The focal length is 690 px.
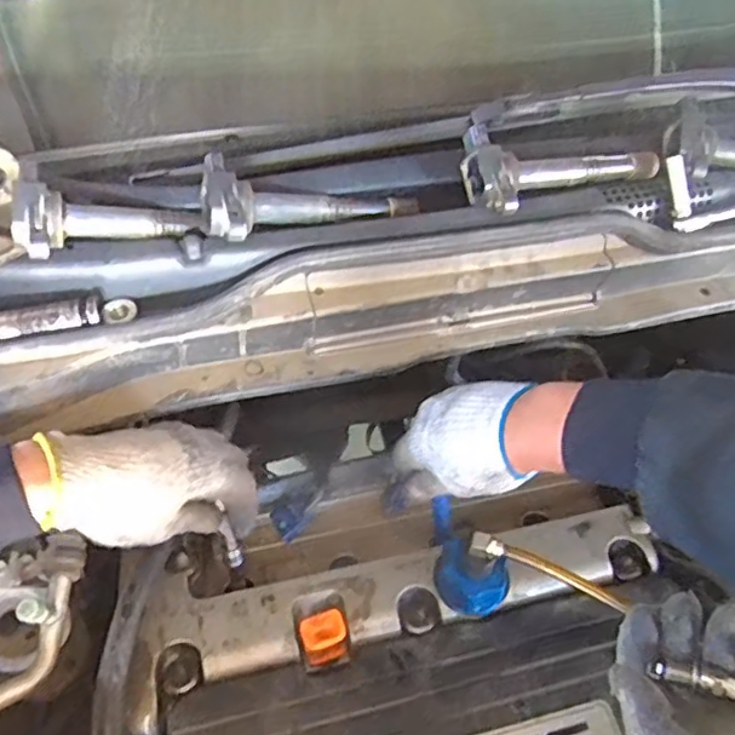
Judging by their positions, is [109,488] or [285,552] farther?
[285,552]

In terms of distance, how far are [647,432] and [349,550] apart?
0.335m

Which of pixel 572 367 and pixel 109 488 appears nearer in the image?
pixel 109 488

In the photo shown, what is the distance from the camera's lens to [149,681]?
538 millimetres

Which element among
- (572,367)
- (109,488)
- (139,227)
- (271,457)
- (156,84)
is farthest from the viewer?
(271,457)

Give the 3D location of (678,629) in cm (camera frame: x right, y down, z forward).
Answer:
(18.3, 15.4, 40.9)

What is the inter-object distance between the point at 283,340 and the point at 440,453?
0.150 metres

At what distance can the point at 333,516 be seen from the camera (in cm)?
65.5

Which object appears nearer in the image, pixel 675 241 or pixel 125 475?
pixel 125 475

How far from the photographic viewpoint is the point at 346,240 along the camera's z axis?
0.531 m

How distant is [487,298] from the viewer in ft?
1.914

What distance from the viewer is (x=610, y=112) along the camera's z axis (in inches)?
24.69

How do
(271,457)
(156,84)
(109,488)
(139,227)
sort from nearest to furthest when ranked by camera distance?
(109,488) → (139,227) → (156,84) → (271,457)

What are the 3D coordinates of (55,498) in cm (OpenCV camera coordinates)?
(-19.7, 8.2, 45.0)

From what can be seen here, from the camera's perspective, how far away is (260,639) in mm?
556

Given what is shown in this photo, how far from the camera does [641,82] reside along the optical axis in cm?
60.9

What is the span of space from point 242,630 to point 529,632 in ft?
0.749

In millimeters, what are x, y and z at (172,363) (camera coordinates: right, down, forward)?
(-151, -3, 545)

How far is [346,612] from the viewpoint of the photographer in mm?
570

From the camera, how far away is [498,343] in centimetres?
59.4

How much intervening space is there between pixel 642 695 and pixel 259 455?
1.049 metres

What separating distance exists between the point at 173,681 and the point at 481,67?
604 millimetres

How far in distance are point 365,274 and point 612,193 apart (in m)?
0.219
